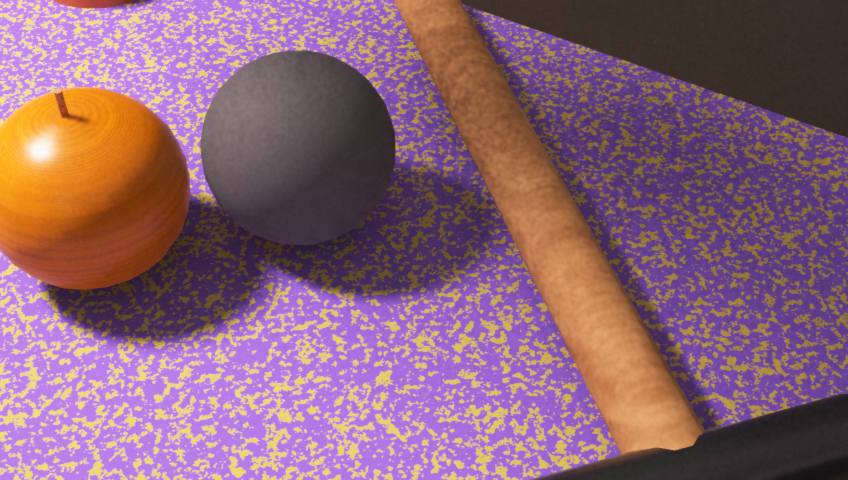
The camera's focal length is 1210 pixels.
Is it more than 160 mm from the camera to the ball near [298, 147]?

yep

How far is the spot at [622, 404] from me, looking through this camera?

The spot at [622, 404] sits about 353 mm away.

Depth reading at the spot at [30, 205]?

Roughly 373 mm.

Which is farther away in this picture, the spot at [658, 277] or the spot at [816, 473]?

The spot at [658, 277], I'd say.

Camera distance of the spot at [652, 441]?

Somewhere near 342 mm.

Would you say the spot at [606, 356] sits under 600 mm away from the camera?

yep

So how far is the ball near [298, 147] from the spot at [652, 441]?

My estimate is 141 mm.

